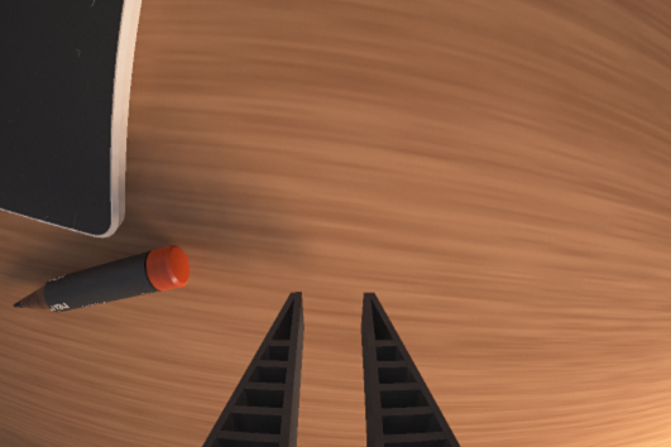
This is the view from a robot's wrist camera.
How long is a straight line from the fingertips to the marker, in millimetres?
I'd put it at 75 mm.
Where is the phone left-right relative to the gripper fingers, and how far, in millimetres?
79 mm to the left, roughly.
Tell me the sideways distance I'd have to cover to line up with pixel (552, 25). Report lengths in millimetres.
Maybe 60 mm to the right.
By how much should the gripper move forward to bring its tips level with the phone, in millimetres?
Roughly 9 mm.
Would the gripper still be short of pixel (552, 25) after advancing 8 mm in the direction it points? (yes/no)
yes
